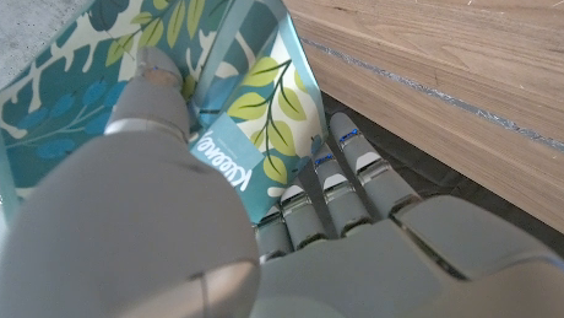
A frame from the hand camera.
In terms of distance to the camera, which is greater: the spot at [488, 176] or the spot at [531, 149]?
The spot at [488, 176].
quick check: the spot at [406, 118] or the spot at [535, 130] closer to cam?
The spot at [535, 130].
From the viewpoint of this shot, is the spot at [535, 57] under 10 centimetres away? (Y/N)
N.
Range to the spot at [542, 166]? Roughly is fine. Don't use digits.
Thirty-two centimetres.
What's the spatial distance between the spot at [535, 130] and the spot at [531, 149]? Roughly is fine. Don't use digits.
Four centimetres.
